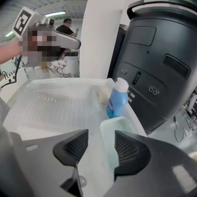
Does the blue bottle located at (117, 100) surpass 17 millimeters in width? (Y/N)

Y

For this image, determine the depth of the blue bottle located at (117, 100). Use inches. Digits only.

5.1

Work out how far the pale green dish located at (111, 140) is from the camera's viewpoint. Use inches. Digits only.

5.4

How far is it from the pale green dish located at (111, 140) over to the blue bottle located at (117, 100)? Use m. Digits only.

0.103

